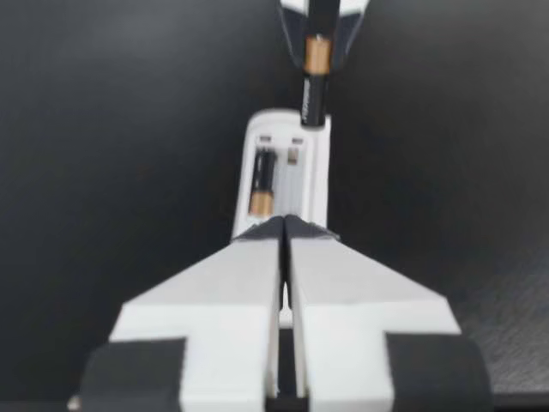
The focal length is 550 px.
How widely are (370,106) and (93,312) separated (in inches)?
8.62

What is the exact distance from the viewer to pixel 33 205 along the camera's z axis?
0.335 m

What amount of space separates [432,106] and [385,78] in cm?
3.9

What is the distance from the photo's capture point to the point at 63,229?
32.8cm

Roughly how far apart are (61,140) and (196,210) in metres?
0.105

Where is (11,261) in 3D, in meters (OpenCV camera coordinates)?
(-0.163, 0.034, 0.318)

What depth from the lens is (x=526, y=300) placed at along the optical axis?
313 mm

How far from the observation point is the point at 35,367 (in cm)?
29.1

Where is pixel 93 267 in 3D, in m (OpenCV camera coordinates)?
(-0.114, 0.037, 0.317)

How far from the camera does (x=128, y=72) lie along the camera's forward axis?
383 millimetres

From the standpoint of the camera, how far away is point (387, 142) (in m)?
0.361

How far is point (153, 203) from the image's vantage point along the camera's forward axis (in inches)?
13.24

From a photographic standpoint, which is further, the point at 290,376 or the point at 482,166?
the point at 482,166

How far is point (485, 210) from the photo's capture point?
0.339 meters

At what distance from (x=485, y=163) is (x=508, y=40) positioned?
0.111 meters

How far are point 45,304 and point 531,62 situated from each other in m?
0.360

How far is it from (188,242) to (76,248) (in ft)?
0.215

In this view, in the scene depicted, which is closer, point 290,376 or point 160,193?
point 290,376

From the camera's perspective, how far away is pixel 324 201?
327mm

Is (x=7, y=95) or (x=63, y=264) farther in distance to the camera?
(x=7, y=95)

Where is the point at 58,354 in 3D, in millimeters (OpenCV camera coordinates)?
(-125, 82, 295)
